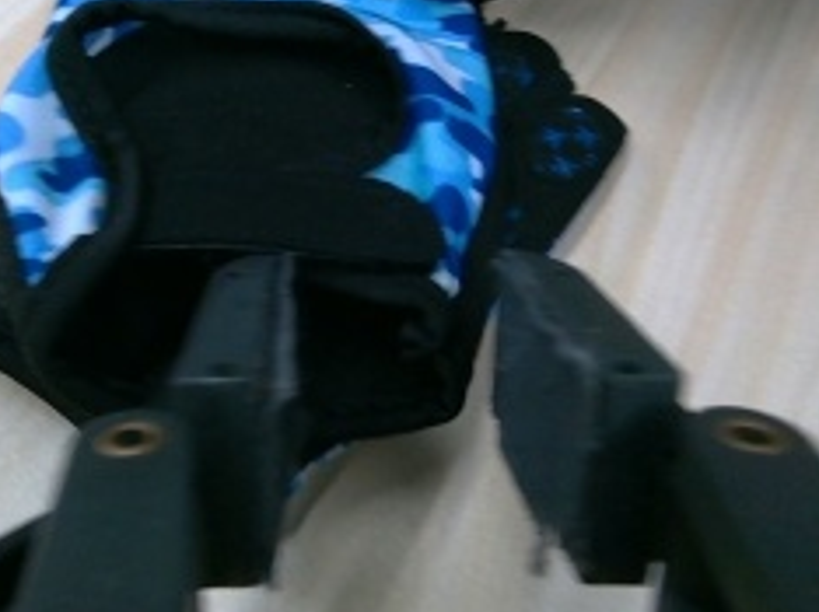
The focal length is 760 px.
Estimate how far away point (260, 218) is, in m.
0.096
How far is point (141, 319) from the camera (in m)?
0.093
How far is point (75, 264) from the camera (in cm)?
8.8
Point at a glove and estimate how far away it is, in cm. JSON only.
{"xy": [274, 99], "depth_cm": 11.6}
